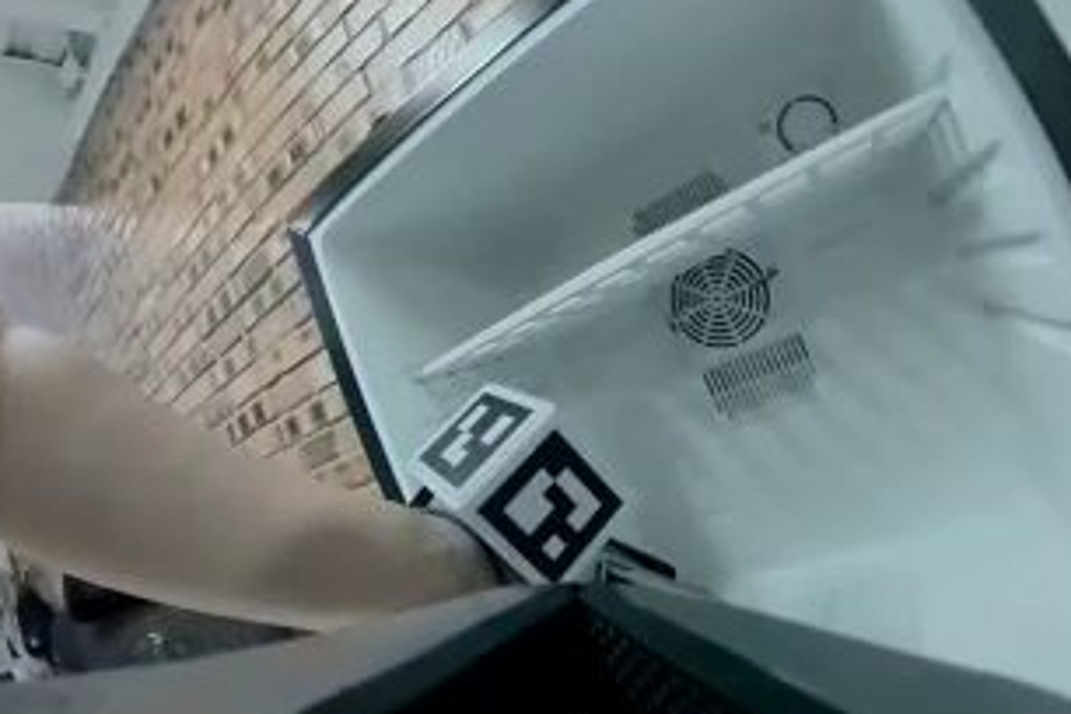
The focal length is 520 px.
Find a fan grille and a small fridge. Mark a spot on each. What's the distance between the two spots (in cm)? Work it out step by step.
Fan grille: at (719, 302), depth ≈ 39.6 cm
Small fridge: at (1062, 334), depth ≈ 18.3 cm
Offset across the image ≈ 10.5 cm
Depth offset = 39.6 - 18.3 = 21.3 cm
Distance = √(offset across the image² + depth offset²) = √(10.5² + 21.3²) = 23.7 cm
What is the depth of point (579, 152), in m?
0.36
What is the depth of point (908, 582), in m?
0.34
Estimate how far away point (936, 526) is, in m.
0.33
